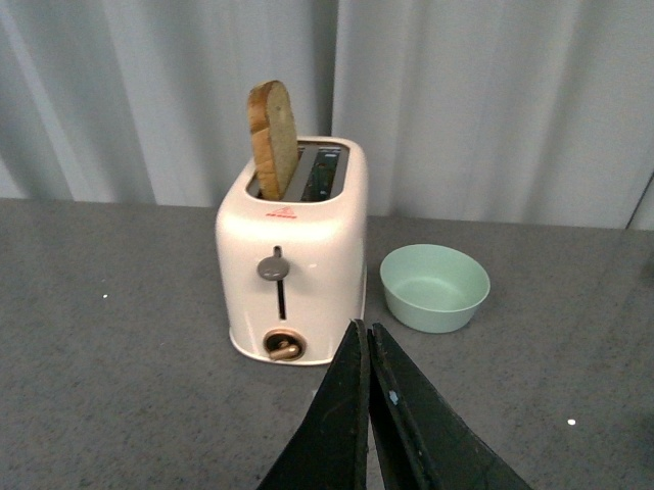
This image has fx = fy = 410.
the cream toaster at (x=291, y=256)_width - 0.123 metres
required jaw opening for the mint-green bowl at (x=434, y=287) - 0.117 metres
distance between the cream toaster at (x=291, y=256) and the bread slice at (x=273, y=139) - 0.111 metres
